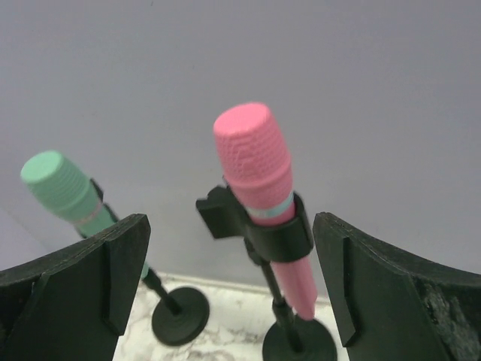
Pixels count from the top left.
Operator: For which would a laser rangefinder at the camera measure a shorter light flight time: the green mic at [61, 187] or the pink mic at [254, 156]?
Robot: The pink mic
Operator: After a vertical cut through the gripper's center, which piece, right or left, should I keep to hold on to the green mic at [61, 187]?
Robot: Left
Operator: If the black plastic clip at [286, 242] tows the green mic at [61, 187] behind it, which way is the pair heading in the image, right or left?
Robot: Right
Operator: With only the camera's flash as light, would the pink mic at [254, 156] receive more flash light than the green mic at [61, 187]?
Robot: Yes
